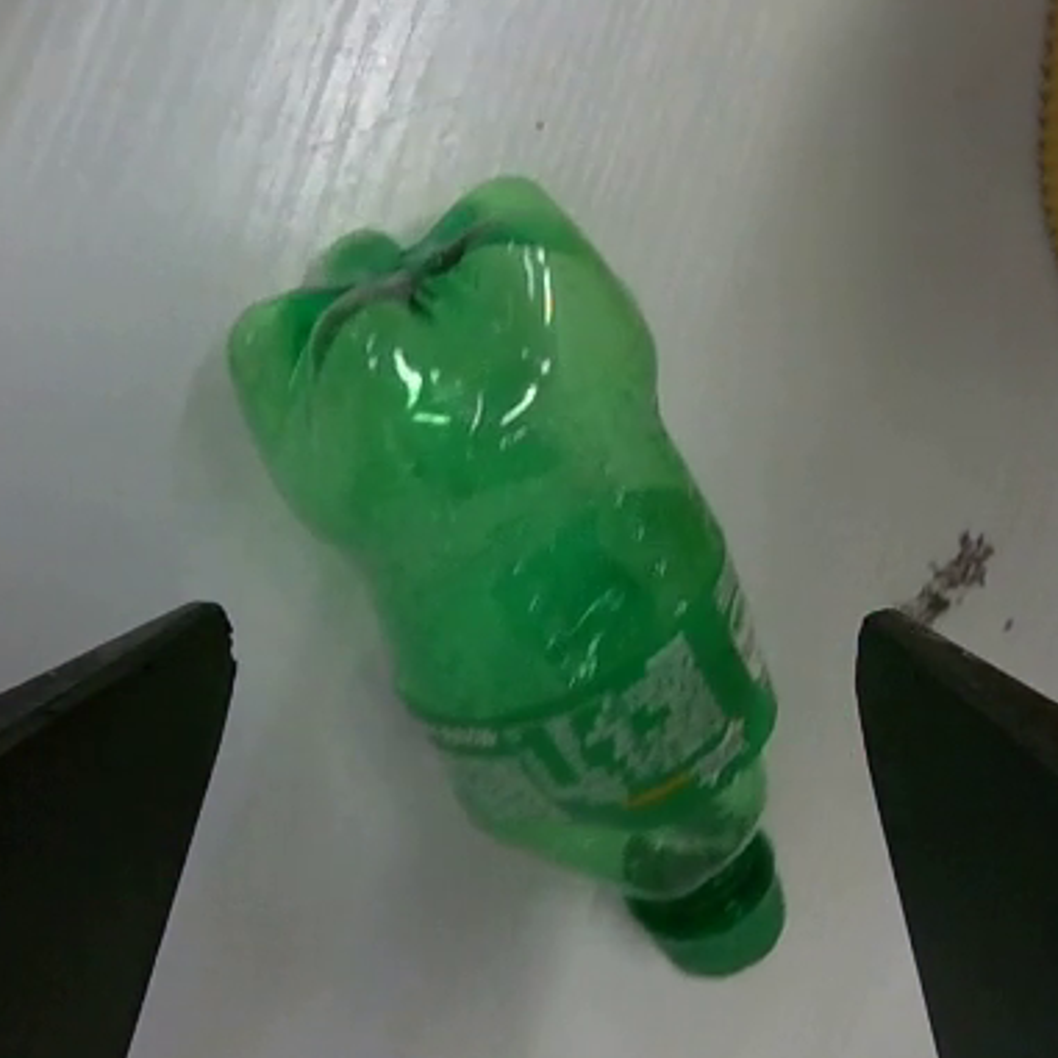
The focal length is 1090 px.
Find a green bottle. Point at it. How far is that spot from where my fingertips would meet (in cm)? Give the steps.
Where the fingertips would meet: at (537, 632), depth ≈ 14.9 cm
Green bottle: at (448, 401), depth ≈ 14.9 cm
Ahead = object depth − fingertip depth = 14.9 − 14.9 = 0.0 cm
Right of the fingertips ≈ -1.2 cm
Down from the fingertips ≈ -3.1 cm
Distance = √(ahead² + right² + down²) = √(0.0² + (-1.2)² + (-3.1)²) = 3.3 cm
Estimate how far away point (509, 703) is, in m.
0.165
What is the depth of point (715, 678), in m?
0.171
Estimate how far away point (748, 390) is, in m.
0.224
